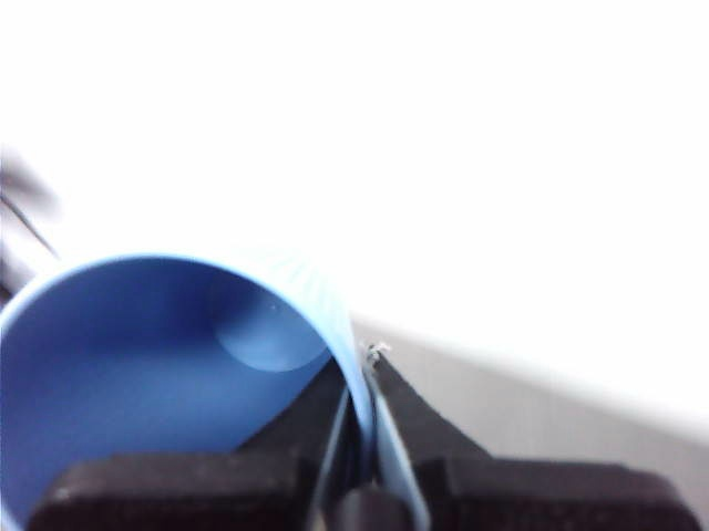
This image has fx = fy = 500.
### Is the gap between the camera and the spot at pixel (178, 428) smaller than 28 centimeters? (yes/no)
yes

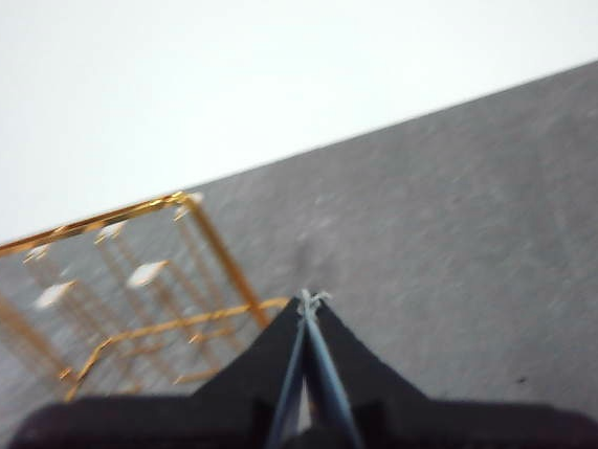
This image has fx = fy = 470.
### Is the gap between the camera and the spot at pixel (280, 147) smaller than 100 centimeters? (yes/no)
yes

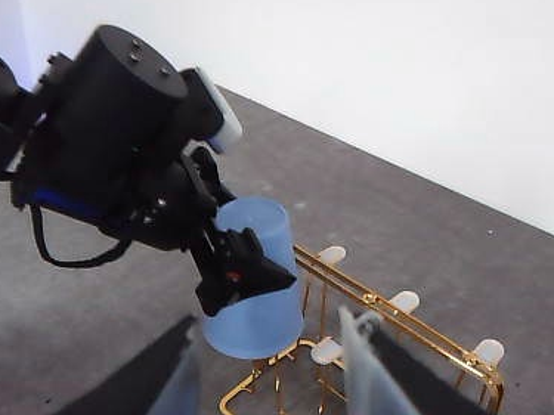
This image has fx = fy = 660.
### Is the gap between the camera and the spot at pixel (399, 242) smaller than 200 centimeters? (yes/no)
yes

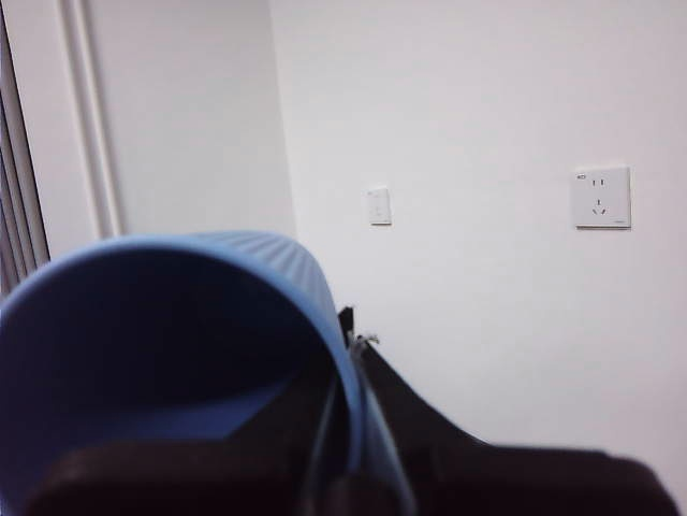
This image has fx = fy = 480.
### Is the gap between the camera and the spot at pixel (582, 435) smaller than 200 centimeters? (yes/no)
yes

